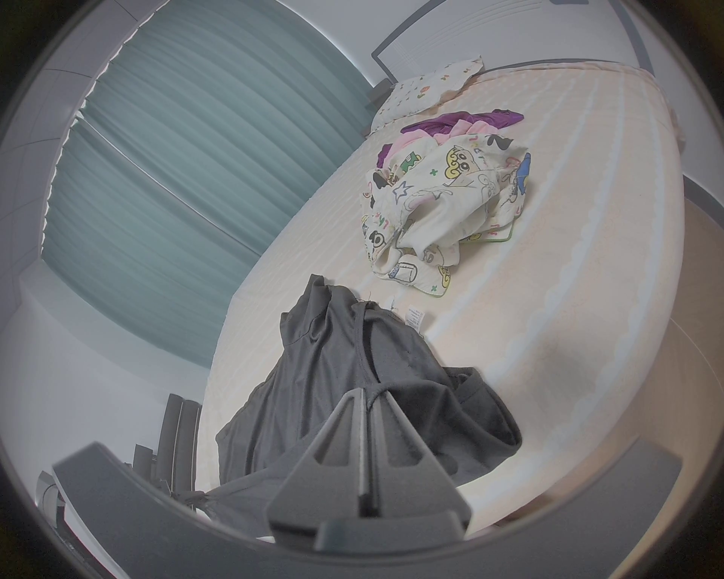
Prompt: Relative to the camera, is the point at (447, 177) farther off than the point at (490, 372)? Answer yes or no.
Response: yes

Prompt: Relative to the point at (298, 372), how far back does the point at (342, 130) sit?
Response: 99.5 cm

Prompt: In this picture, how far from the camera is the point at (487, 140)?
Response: 16.1 cm

